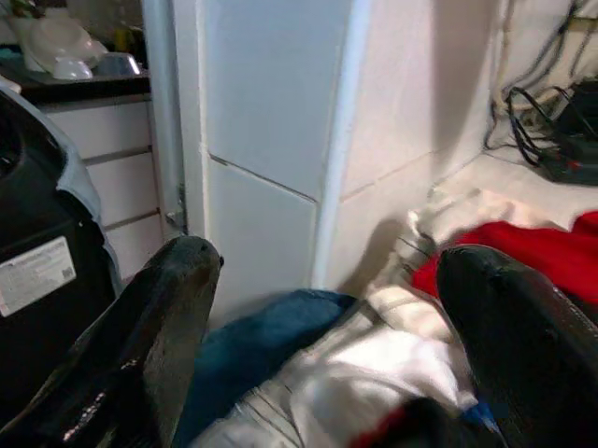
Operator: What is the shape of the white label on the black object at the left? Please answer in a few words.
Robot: It is rectangular.
Operator: Is distance camera to pixel (x=385, y=324) smaller than 50cm?
Robot: yes
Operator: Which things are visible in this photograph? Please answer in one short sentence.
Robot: The photograph shows a pile of fabric, white bowls on a counter, dark cables, a tiled wall and two black gripper fingers.
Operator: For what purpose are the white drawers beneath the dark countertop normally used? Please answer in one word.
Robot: Storage
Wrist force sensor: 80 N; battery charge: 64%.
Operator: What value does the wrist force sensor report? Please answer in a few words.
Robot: It reports 80 N.
